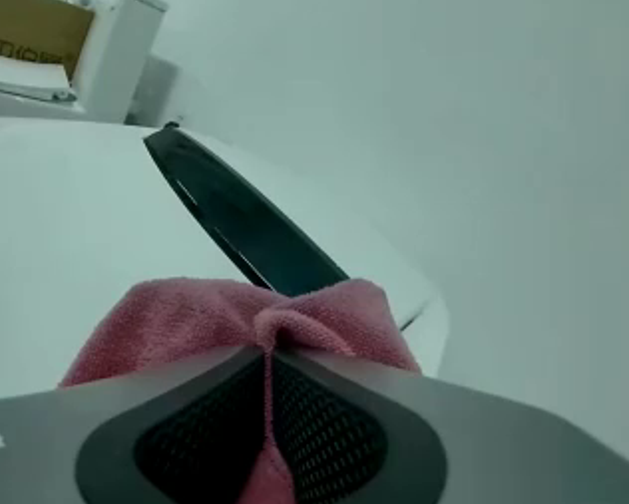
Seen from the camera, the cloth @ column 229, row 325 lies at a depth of 5in.
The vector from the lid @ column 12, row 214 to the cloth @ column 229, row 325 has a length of 6in.
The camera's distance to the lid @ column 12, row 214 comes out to 5in.
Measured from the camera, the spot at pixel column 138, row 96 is 31in away.
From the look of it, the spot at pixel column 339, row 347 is 5in from the camera.
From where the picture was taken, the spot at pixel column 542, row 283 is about 12in away.
